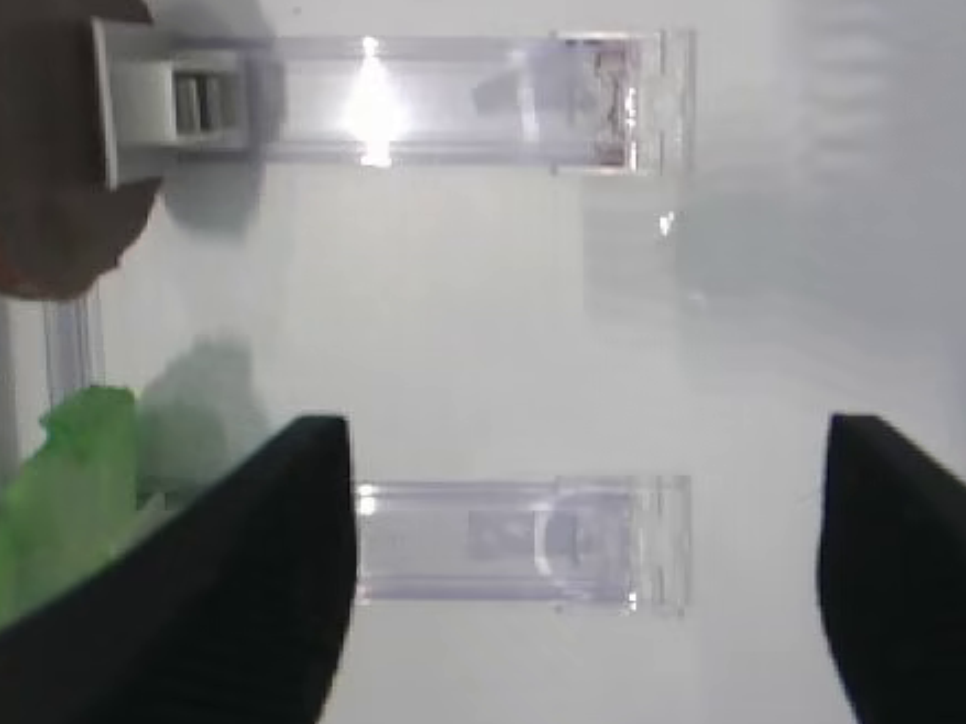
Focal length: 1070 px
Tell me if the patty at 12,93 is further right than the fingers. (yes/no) No
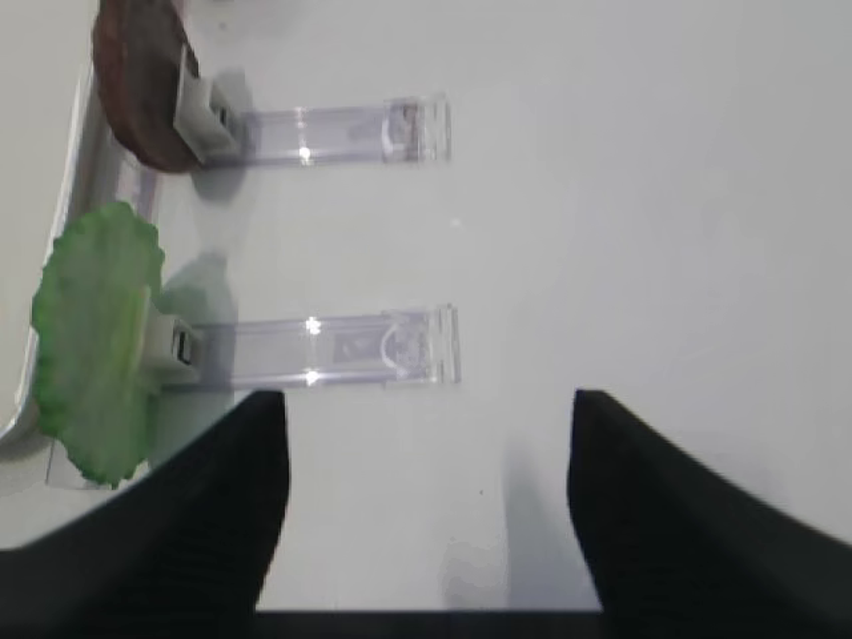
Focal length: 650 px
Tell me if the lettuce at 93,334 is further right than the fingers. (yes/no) No
